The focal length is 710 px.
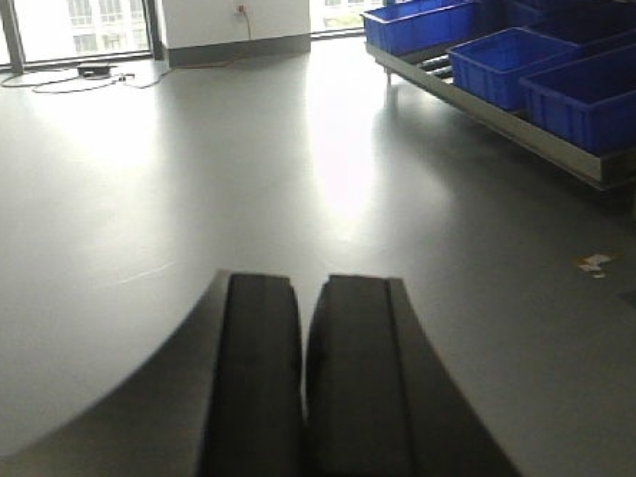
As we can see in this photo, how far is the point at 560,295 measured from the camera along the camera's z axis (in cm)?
182.0

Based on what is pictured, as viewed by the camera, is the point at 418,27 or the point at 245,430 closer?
the point at 245,430

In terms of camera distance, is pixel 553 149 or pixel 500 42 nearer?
pixel 553 149

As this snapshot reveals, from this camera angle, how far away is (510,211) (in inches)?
88.33

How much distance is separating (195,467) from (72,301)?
76.84 inches

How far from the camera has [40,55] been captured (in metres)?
4.213

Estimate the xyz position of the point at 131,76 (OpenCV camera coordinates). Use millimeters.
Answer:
(-1077, -930, 3964)

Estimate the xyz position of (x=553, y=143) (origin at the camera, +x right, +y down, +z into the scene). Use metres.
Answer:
(0.709, -0.288, 2.160)

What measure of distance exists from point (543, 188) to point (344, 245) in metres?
0.741

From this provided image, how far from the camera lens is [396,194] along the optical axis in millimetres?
2398

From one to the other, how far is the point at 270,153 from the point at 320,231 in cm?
70.2

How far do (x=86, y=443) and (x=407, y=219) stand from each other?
2178 millimetres

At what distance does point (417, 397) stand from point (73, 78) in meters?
4.250

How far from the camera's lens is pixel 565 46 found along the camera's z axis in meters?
2.471

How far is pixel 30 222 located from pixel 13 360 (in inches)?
30.38

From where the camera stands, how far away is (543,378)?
1.553m

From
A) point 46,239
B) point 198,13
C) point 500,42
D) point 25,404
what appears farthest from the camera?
point 198,13

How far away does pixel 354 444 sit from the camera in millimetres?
81

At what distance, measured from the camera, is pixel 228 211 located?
2352mm

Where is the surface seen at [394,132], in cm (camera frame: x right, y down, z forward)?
(31.8, -44.1, 292.9)

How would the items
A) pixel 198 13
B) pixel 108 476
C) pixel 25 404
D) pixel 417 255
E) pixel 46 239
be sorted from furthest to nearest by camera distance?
pixel 198 13
pixel 46 239
pixel 417 255
pixel 25 404
pixel 108 476

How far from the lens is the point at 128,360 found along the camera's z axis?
167.3 centimetres

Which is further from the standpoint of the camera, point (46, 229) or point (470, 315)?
point (46, 229)
